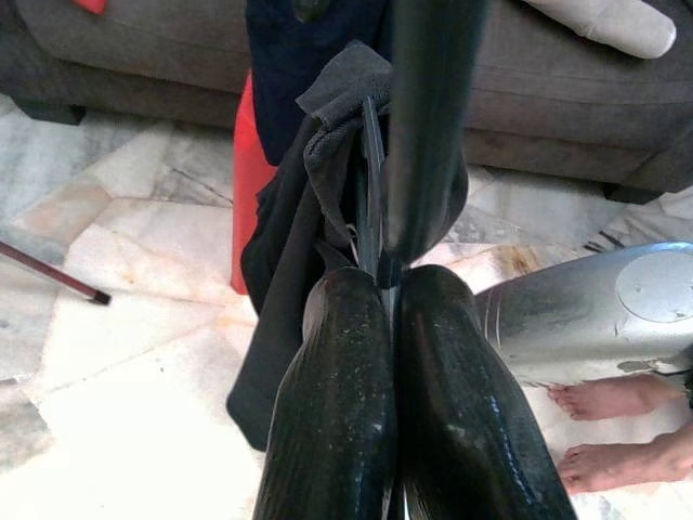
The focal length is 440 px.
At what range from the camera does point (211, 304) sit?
88.3 cm

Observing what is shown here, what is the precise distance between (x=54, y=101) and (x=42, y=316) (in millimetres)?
509

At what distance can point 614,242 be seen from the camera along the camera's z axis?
3.627 ft

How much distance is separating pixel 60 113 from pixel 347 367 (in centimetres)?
123.2

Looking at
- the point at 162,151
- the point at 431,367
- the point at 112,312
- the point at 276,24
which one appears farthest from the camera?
the point at 162,151

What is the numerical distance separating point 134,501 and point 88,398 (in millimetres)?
194

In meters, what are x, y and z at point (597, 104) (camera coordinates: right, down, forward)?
(0.494, -0.316, 0.874)

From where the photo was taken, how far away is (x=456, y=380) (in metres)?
0.06

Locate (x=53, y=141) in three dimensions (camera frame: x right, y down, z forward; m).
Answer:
(-0.704, -0.283, 1.020)

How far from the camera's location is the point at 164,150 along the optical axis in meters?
1.06

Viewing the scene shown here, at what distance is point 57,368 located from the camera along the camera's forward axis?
0.77m

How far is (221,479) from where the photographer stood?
2.408ft

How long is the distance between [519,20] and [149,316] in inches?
35.15

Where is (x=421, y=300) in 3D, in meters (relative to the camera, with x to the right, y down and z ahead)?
(0.012, 0.007, 0.074)

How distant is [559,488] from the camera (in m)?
0.05

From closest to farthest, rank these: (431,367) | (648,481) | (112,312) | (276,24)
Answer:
(431,367)
(276,24)
(648,481)
(112,312)

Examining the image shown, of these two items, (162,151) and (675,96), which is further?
(162,151)

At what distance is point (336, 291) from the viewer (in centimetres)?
7.6

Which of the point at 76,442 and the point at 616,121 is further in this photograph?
the point at 616,121

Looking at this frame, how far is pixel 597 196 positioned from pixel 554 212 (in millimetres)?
154

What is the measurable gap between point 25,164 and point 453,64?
47.30 inches

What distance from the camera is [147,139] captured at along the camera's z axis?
1073 mm

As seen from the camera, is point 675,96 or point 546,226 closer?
point 675,96
